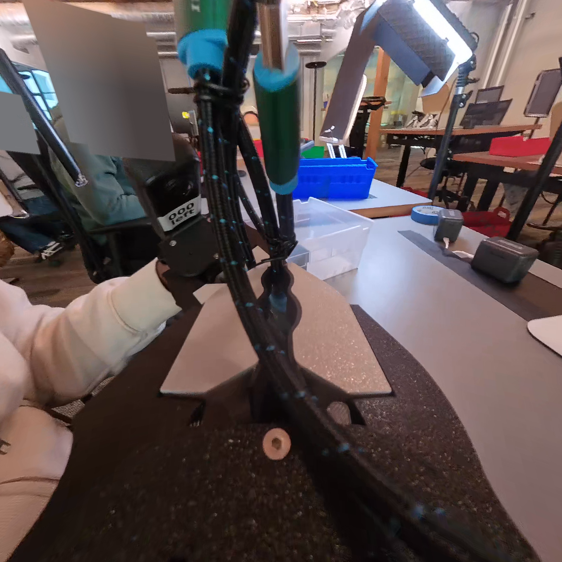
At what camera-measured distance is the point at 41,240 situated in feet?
6.767

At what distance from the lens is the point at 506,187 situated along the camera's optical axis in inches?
81.75

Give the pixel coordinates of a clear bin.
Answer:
[331, 234]

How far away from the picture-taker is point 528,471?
0.204 m

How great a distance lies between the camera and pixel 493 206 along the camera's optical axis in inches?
96.85

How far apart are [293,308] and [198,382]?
0.153 feet

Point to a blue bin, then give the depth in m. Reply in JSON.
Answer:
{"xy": [334, 179], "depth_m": 0.777}

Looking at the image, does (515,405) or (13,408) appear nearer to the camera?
(13,408)

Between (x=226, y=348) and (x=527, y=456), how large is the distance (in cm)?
30.9

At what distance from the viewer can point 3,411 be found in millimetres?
198

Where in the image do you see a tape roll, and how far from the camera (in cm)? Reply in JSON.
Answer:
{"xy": [422, 212], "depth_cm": 67.1}

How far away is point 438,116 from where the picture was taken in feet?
7.855

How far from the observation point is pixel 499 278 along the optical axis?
431 millimetres

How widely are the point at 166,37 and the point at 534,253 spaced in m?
7.051

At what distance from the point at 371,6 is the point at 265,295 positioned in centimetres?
89.9

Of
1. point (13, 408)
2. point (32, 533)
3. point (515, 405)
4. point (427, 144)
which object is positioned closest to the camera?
point (32, 533)

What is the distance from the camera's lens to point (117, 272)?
39.55 inches

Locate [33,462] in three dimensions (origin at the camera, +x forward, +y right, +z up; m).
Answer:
(0.212, -0.223, -0.163)

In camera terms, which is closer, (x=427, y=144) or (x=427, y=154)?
(x=427, y=144)

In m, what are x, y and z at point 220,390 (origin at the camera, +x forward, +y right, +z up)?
(0.065, -0.017, -0.030)
